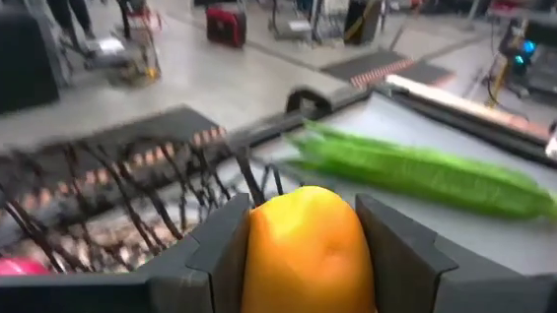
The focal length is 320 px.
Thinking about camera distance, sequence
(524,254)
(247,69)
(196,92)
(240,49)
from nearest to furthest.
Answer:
1. (524,254)
2. (196,92)
3. (247,69)
4. (240,49)

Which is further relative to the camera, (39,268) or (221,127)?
(221,127)

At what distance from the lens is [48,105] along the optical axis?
2135 millimetres

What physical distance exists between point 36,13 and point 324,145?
95.51 inches

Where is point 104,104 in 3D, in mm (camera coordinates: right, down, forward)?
(-1226, -363, 2210)

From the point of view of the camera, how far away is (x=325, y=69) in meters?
3.219

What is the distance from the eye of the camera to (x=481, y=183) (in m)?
0.337

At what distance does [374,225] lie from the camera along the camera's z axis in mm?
89

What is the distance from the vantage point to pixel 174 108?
88.85 inches

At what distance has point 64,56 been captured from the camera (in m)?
2.669

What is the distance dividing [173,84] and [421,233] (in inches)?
108.45

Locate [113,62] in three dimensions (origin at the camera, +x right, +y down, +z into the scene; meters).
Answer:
(-1.438, -0.822, 2.742)

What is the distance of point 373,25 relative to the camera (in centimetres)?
408.4

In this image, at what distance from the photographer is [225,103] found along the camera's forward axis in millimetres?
2398

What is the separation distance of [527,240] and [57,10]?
135.24 inches

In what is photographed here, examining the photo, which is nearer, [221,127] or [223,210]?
[223,210]

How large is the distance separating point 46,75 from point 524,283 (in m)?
2.607

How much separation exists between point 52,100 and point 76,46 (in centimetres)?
88.0

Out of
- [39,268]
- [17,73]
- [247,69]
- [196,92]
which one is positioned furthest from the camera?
[247,69]

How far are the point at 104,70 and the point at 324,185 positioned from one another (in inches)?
115.42

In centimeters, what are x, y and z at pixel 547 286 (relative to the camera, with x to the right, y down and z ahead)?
(3.4, 1.6, 4.0)

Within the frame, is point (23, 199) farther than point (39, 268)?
Yes

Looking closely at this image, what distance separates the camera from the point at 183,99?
2.398m
